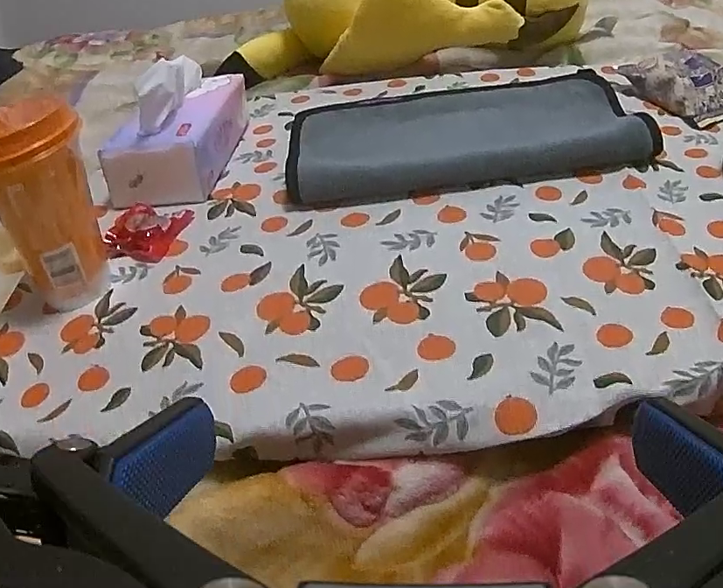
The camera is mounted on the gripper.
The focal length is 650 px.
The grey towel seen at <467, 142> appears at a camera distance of 518mm.
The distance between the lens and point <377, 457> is 324mm.
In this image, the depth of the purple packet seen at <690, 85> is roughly 549mm.
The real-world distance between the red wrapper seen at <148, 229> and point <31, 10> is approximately 1756mm.
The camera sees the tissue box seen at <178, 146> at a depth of 500mm.
